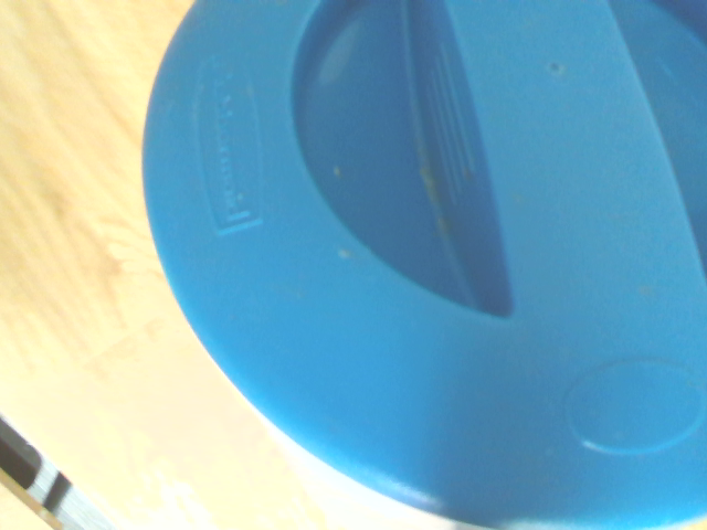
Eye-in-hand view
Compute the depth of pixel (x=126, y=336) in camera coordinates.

Depth: 34.9 cm.

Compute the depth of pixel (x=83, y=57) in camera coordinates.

Depth: 30.1 cm.

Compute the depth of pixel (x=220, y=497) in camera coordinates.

Depth: 39.4 cm.

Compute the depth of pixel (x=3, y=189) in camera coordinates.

Depth: 31.3 cm.

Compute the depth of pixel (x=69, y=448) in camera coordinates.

Depth: 36.4 cm.

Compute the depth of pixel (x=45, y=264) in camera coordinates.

Depth: 32.8 cm.

